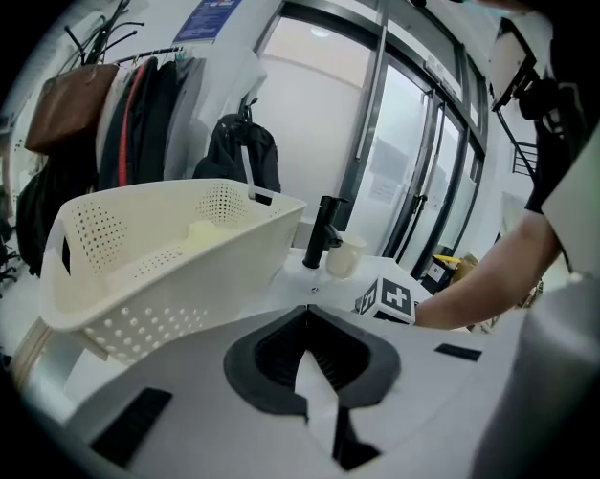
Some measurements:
* **deeper object, the surface at (310, 313) vs the surface at (261, 139):** the surface at (261, 139)
* **the surface at (274, 328) camera distance:** 0.07 m
* **larger camera distance the surface at (433, 245) or the surface at (331, 192):** the surface at (433, 245)
* **Euclidean distance the surface at (310, 313) to the surface at (391, 223):** 1.61 m
* **measured depth of the surface at (186, 132):** 0.33 m
